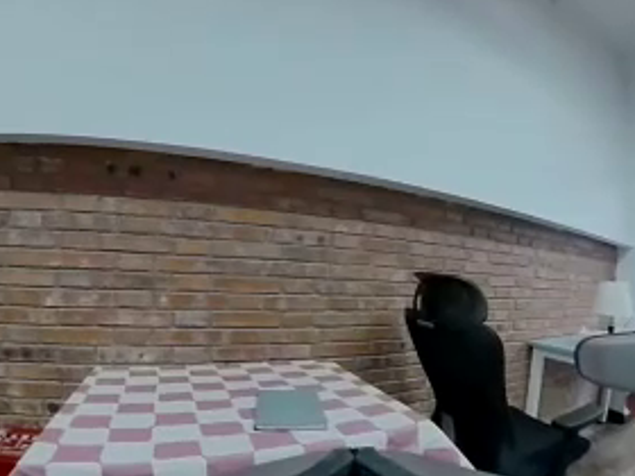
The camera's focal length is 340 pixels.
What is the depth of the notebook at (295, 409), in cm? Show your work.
True span ≈ 15.7 cm
Endpoints: (255, 409), (323, 409)
Apparent span = 323 − 255 = 68 px
Depth = focal length × true span ÷ apparent span = 340 × 15.7 ÷ 68 = 78.5 cm
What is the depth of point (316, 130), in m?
1.09
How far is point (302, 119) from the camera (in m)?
1.06
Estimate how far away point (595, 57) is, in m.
2.05
